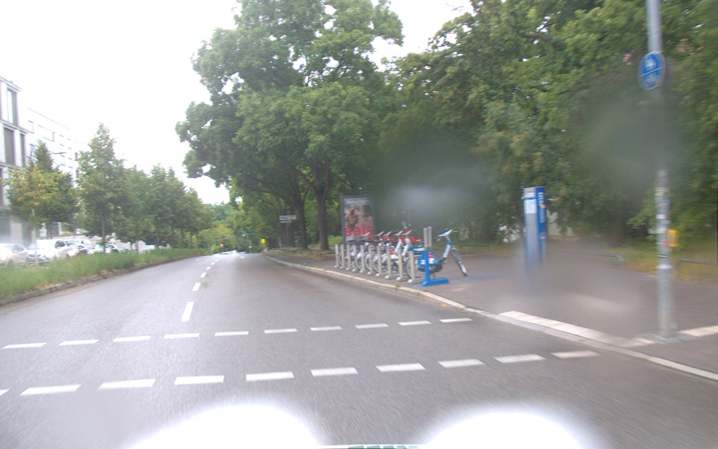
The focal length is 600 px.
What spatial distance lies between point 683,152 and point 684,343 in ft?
26.6

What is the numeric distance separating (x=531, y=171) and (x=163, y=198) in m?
36.6

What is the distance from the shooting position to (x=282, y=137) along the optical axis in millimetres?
25280

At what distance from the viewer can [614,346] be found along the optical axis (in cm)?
707

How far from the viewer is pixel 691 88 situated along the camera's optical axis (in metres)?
12.0

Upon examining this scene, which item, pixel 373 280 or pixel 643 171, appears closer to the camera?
pixel 373 280

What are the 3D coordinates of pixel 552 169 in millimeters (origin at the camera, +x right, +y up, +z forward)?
(5653, 1466, 18182)

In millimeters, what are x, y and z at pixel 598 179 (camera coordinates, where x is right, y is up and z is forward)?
(6731, 1130, 17406)

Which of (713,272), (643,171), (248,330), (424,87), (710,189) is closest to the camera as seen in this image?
(248,330)

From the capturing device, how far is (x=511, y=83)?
69.9 ft

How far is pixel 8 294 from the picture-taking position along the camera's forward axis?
14831 millimetres

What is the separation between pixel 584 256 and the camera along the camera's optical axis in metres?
15.8

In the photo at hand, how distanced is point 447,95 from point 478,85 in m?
1.52

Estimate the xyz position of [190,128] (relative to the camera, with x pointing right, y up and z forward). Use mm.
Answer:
(-8545, 4333, 29659)

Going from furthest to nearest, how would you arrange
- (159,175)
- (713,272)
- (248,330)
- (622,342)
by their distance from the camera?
(159,175), (713,272), (248,330), (622,342)

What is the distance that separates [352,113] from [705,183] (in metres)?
16.9

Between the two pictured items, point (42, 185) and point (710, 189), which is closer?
point (710, 189)

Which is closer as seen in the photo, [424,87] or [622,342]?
[622,342]

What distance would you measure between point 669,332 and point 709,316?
1319 mm

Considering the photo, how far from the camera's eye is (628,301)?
9.60 metres

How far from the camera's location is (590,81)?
1541 cm

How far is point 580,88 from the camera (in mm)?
15603

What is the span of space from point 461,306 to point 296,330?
124 inches
